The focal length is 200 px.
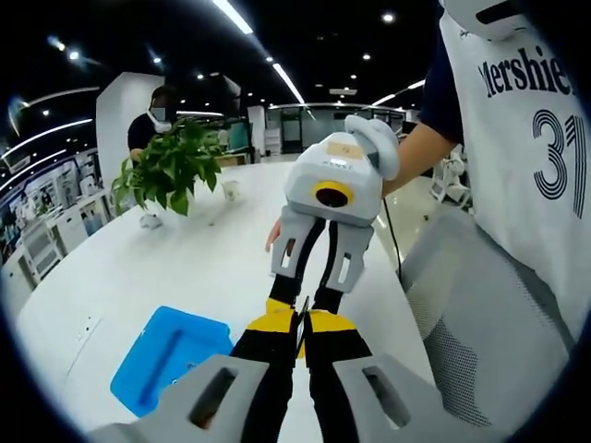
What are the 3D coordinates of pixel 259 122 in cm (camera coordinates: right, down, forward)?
(-126.5, -324.5, 560.7)

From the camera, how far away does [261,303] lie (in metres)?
0.30

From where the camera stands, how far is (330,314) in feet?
0.34

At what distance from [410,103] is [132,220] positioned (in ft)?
23.14

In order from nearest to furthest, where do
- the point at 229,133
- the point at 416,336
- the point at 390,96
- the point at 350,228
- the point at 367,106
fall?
the point at 350,228 → the point at 416,336 → the point at 229,133 → the point at 390,96 → the point at 367,106

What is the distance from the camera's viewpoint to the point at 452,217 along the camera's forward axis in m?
0.25

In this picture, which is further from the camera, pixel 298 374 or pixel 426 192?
pixel 426 192

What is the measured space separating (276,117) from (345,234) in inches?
251.43

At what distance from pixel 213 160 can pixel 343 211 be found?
1.589 ft

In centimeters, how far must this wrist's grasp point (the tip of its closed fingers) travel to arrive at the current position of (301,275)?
5.1

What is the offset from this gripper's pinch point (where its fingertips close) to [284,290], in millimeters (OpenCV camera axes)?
(-15, -3, 39)

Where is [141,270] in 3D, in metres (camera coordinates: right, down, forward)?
(-0.388, 0.118, 0.354)

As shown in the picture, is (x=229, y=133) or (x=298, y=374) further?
(x=229, y=133)

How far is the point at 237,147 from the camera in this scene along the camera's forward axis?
162.1 centimetres

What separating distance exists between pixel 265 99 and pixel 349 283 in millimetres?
6509

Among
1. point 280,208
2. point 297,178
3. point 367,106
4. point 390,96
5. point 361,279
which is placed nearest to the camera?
point 297,178

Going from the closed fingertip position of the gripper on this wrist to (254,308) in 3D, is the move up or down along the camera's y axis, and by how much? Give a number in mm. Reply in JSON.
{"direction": "down", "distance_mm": 80}

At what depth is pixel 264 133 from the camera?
18.973 feet

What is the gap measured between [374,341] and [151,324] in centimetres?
30.9

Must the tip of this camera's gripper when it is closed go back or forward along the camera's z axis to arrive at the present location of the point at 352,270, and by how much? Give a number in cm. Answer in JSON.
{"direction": "forward", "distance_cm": 4.0}

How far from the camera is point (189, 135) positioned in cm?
48.4

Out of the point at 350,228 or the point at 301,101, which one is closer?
the point at 350,228

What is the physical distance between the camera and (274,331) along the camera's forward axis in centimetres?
8.3

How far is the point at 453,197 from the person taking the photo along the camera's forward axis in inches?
61.71

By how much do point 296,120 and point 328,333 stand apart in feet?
20.88

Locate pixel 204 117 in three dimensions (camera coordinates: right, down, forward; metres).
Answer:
(-2.589, -2.881, 4.317)

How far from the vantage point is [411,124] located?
12.696 ft
